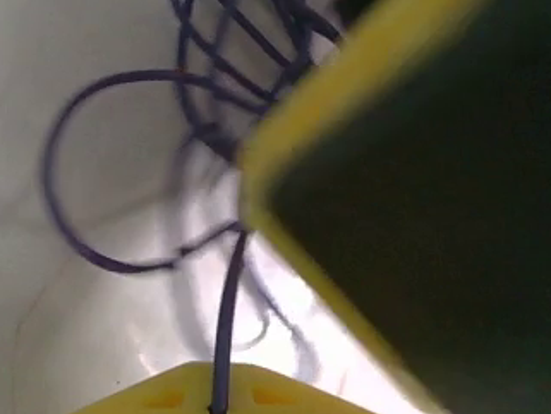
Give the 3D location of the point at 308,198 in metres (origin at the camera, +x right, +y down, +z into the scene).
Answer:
(0.002, -0.001, 0.051)

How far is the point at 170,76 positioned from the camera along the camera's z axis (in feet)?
0.423

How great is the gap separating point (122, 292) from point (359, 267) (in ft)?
0.255

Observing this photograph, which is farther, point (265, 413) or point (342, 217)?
point (265, 413)

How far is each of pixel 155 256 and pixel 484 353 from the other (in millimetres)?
80

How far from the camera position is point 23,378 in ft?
0.382

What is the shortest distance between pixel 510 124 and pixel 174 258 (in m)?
0.097

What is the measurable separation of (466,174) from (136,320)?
0.094m

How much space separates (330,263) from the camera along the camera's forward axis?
0.188 feet

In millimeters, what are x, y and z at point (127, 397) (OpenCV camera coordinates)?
(-18, 23, 81)

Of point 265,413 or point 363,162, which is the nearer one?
point 363,162

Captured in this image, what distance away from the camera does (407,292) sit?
0.055 meters

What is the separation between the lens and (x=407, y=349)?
6.3 cm

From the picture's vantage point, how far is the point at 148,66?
12.7 centimetres

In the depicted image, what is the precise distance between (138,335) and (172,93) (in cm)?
4.6

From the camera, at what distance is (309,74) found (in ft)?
0.461

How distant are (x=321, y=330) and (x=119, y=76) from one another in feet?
0.214

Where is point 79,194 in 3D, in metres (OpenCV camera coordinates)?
(-0.036, -0.002, 0.121)

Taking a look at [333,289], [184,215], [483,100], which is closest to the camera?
[483,100]

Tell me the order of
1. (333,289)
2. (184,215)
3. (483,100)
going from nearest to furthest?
(483,100)
(333,289)
(184,215)

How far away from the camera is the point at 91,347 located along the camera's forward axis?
0.122m

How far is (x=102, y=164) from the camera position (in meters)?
0.123
